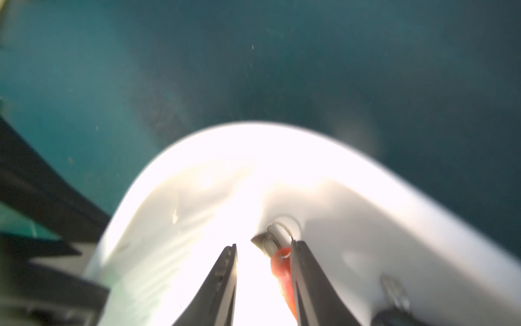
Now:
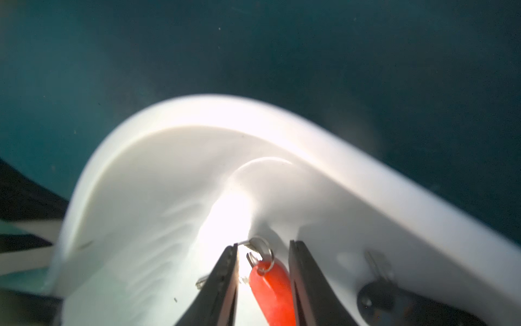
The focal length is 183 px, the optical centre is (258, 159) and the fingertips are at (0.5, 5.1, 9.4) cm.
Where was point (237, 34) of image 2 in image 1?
[269, 54]
